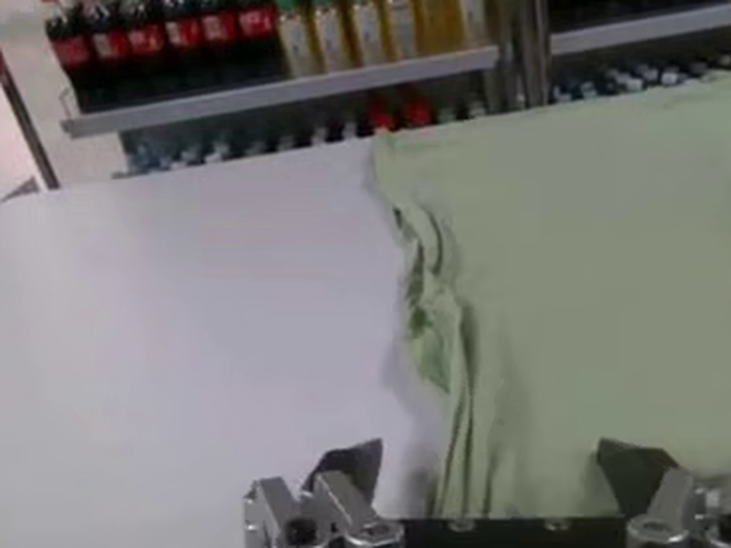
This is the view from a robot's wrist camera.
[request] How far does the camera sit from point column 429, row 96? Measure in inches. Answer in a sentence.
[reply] I'd estimate 63.5 inches.
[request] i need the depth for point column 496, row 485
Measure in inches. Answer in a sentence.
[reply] Point column 496, row 485 sits about 8.8 inches away.
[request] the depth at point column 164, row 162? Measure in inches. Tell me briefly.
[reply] Roughly 61.4 inches.
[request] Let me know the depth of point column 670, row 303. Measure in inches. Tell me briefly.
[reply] Roughly 11.6 inches.
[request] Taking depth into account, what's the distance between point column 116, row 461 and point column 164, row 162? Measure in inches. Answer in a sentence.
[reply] It's about 53.6 inches.
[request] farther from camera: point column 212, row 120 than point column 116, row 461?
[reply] yes
